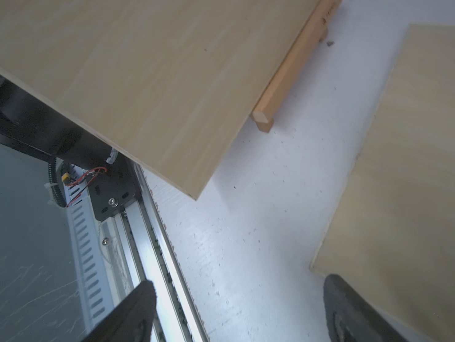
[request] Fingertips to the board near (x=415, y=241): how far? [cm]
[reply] 21.0 cm
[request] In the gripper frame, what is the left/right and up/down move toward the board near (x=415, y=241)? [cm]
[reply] 18.2 cm right / 5.7 cm down
